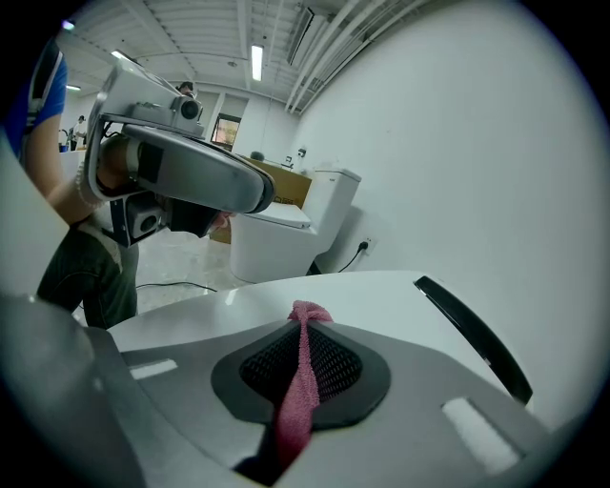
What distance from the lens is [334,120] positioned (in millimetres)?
1273

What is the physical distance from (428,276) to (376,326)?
197 mm

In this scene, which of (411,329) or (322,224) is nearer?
(411,329)

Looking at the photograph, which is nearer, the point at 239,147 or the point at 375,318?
the point at 375,318

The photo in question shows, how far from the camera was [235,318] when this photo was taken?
116 millimetres

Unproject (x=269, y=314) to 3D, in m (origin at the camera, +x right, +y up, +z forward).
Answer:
(-0.035, -0.066, 0.130)

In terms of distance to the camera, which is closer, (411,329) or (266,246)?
(411,329)

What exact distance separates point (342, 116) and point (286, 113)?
3253 mm

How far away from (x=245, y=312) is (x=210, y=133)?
198.72 inches

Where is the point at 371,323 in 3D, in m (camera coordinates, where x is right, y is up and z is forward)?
(0.075, -0.087, 0.143)

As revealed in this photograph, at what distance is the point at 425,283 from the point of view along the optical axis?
22.4 centimetres

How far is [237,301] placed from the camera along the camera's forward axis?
0.133 meters

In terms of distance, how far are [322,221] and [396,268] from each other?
38.7 centimetres

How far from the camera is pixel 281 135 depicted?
336.1 cm

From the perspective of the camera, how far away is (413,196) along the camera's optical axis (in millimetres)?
480

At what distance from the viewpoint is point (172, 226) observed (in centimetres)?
11.2

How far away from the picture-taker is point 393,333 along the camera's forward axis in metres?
0.133

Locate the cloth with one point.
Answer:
(297, 401)
